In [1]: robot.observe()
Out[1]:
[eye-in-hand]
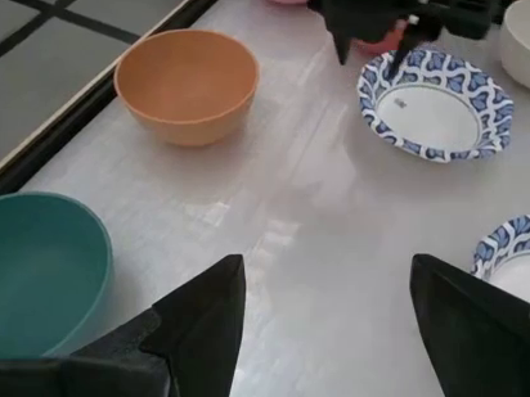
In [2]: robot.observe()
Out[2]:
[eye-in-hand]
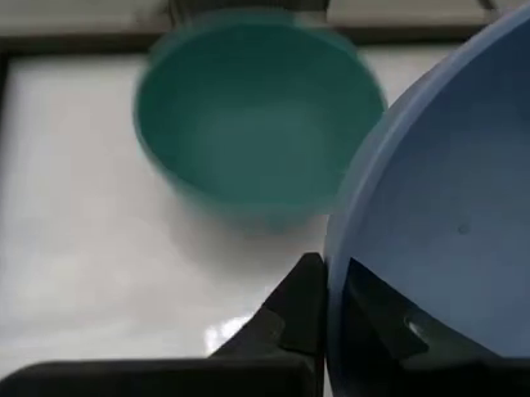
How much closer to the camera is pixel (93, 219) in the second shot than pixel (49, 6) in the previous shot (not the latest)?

73.0 inches

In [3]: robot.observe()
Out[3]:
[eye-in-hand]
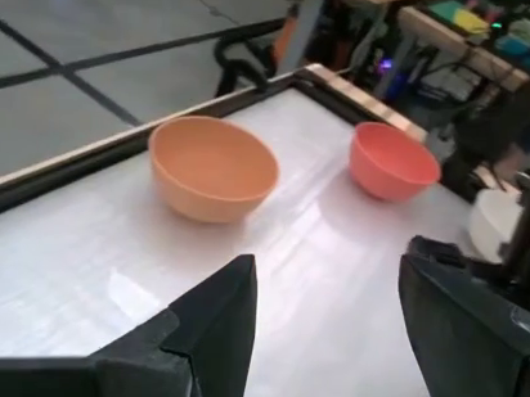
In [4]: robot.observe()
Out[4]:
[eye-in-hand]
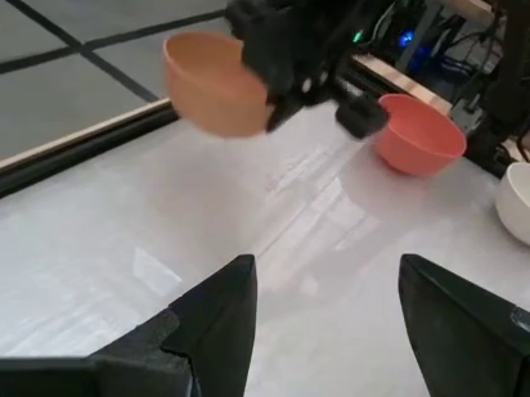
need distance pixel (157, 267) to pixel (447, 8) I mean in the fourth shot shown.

78.6 inches

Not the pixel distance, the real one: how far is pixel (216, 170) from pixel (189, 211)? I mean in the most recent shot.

3.2 inches

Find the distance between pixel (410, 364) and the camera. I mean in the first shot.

14.0 inches

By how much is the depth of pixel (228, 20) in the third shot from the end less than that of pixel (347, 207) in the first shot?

6.4 inches

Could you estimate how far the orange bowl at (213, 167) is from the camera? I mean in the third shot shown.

21.7 inches

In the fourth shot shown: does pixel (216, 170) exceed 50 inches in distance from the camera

No

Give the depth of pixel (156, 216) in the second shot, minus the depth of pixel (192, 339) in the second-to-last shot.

8.6 inches

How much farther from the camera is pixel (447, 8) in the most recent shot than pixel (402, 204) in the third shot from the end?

69.4 inches

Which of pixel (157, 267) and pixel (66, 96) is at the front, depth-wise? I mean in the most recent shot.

Pixel (157, 267)

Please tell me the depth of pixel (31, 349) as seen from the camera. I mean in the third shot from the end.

9.5 inches

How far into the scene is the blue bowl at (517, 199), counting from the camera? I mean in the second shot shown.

5.1 inches

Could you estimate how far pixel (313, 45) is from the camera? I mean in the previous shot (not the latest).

101.3 inches

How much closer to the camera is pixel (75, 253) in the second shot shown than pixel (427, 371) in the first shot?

3.3 inches

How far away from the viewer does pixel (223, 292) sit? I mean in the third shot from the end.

10.5 inches

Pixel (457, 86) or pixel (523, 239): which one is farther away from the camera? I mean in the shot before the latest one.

Pixel (457, 86)

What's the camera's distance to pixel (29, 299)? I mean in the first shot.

14.7 inches

